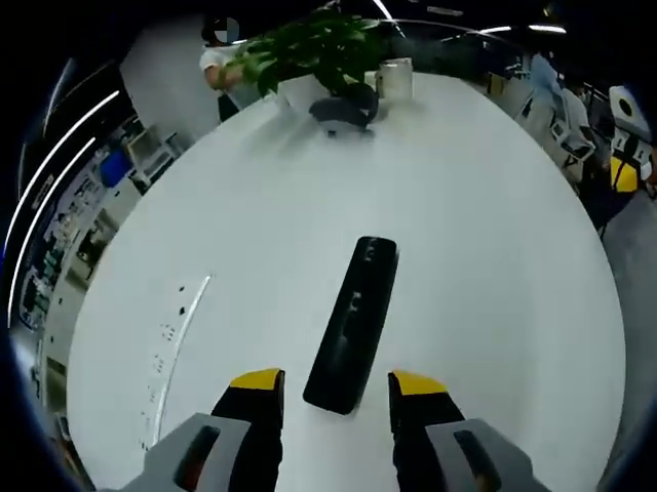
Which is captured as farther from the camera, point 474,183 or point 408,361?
point 474,183

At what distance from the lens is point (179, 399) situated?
0.149 m

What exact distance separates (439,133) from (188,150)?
859 millimetres

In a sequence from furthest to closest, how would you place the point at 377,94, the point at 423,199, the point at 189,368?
the point at 377,94 > the point at 423,199 > the point at 189,368

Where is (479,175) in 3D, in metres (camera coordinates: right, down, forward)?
(0.205, -0.126, 0.250)

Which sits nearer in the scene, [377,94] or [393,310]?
[393,310]

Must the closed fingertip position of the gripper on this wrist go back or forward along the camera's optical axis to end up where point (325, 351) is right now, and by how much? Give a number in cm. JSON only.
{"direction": "forward", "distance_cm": 2.9}

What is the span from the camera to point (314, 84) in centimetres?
34.0

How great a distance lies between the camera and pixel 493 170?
25.3 centimetres

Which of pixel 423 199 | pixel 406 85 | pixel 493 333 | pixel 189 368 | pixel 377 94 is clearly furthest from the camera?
pixel 406 85

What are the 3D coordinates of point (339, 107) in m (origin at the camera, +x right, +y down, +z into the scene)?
(0.000, -0.259, 0.296)

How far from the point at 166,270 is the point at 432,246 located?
36.1 centimetres

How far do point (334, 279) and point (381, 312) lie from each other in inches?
2.19

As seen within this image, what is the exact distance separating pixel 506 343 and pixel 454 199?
175 mm

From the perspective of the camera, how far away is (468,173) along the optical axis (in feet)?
0.834

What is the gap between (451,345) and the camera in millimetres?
148

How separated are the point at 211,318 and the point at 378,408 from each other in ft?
0.603

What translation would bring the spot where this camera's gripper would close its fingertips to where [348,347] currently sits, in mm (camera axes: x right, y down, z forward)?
(9, 13, 26)

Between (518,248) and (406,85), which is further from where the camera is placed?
(406,85)

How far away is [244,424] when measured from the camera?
5.5 centimetres

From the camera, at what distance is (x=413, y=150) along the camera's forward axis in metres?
0.304

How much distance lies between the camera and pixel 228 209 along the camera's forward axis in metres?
0.296

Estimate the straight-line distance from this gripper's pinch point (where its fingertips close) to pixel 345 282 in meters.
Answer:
0.069

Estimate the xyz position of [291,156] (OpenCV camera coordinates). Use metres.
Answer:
(-0.086, -0.190, 0.351)

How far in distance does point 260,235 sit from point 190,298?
120 millimetres

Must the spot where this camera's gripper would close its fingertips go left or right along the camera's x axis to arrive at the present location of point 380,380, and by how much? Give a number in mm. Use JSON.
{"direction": "right", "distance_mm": 34}

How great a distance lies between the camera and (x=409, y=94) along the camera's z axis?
43.9 cm
